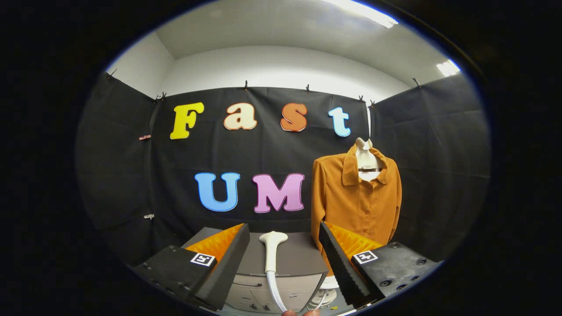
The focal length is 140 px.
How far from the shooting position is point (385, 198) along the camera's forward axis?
0.461m

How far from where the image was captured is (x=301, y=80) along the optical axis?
1036 millimetres

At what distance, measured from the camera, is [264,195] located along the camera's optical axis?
948 mm

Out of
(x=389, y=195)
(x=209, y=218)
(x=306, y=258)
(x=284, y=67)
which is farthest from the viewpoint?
(x=284, y=67)

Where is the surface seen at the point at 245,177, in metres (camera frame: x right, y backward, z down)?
(-0.257, -0.931, 0.101)

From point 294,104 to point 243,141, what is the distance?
489mm

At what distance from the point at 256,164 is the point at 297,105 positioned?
583mm

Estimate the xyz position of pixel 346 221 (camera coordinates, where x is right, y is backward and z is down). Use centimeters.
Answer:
(22.4, -44.3, 23.9)

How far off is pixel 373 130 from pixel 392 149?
34.2 centimetres

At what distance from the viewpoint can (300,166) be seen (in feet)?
3.273

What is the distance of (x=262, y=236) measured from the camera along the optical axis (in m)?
0.564

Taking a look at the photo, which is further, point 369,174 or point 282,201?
point 282,201

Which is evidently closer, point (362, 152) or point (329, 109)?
point (362, 152)

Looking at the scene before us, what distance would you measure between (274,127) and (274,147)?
0.161m

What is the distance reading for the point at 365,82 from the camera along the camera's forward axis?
1.160 m

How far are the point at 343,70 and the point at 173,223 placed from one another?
229.4 centimetres

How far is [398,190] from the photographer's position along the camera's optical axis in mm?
480

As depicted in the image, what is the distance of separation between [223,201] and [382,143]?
4.506ft

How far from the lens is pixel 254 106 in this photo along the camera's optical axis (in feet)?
3.098

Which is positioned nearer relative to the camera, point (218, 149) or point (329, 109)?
point (218, 149)

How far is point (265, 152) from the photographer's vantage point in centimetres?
96.0

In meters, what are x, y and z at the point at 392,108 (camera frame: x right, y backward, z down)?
(0.916, -0.867, -0.535)

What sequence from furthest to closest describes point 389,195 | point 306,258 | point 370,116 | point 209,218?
point 370,116
point 209,218
point 389,195
point 306,258
